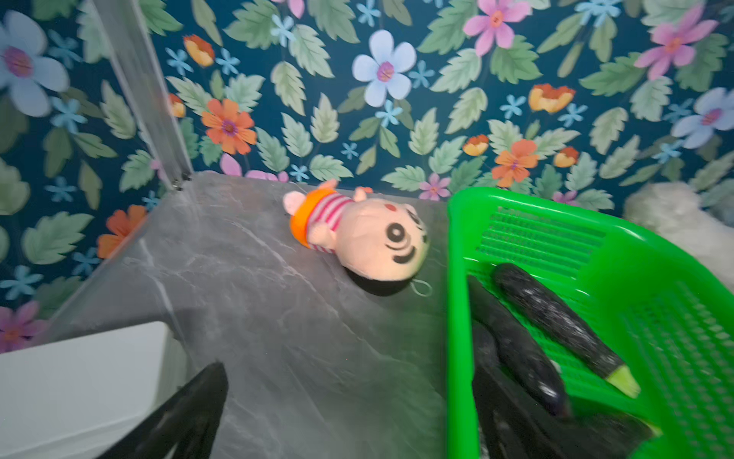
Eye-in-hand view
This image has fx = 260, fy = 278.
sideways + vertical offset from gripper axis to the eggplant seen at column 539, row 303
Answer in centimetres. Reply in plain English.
The alignment correction needed for the eggplant seen at column 539, row 303 in the gripper frame is 21.0cm to the right and 11.2cm down.
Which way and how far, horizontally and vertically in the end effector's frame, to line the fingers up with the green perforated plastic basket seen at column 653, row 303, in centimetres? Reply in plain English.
In the end effector's frame, pointing the fingers straight at the green perforated plastic basket seen at column 653, row 303 calls for a shift of 32.5cm to the right and 10.3cm down.
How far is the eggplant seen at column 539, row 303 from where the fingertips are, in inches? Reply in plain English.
From the end effector fingertips to the eggplant seen at column 539, row 303 it is 11.3in.
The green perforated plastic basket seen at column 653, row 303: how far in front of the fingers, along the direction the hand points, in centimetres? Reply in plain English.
Counting only the direction the gripper points, the green perforated plastic basket seen at column 653, row 303 is ahead of the jaw tips by 15.2cm.
